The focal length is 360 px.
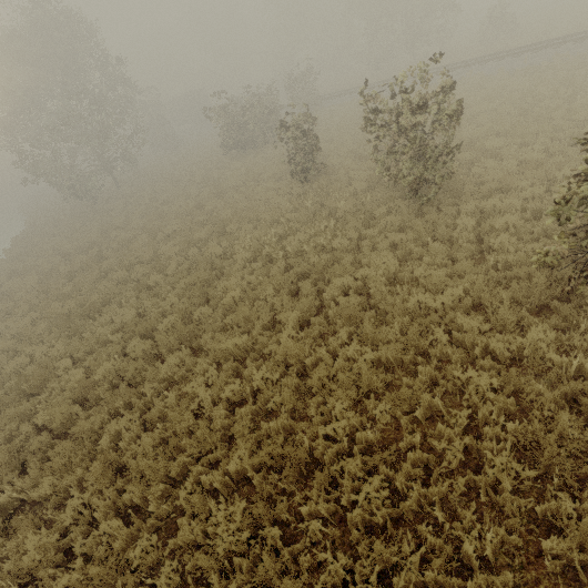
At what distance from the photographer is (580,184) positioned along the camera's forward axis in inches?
220

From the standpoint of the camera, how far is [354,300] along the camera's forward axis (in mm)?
8053

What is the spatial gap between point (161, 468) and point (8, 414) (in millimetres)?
5635

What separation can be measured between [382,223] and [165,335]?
7.15 meters

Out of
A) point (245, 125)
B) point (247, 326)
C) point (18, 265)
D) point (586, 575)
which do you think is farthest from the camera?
point (245, 125)

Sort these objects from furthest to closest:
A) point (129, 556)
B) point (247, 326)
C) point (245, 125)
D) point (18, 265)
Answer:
point (245, 125)
point (18, 265)
point (247, 326)
point (129, 556)

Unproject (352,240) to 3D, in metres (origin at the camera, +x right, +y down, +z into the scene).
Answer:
(1.81, -1.67, 10.87)

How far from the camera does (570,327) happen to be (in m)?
6.09

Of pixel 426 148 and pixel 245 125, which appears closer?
pixel 426 148

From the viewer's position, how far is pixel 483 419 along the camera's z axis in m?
5.42

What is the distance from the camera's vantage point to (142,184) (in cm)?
3175

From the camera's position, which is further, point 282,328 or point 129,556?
point 282,328

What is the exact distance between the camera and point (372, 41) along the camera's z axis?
3358 centimetres

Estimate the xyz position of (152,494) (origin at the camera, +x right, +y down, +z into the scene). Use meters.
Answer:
(-2.44, 3.45, 6.31)

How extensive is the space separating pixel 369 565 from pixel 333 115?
2793 centimetres

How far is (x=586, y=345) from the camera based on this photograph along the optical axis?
546cm

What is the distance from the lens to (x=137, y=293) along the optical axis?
13.1 metres

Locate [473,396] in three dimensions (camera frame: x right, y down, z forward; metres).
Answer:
(2.83, 1.61, 5.60)

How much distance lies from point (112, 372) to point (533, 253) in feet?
34.3

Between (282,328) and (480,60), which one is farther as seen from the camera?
(480,60)

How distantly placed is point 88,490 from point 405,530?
563 centimetres

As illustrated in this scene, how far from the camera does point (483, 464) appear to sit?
16.5ft
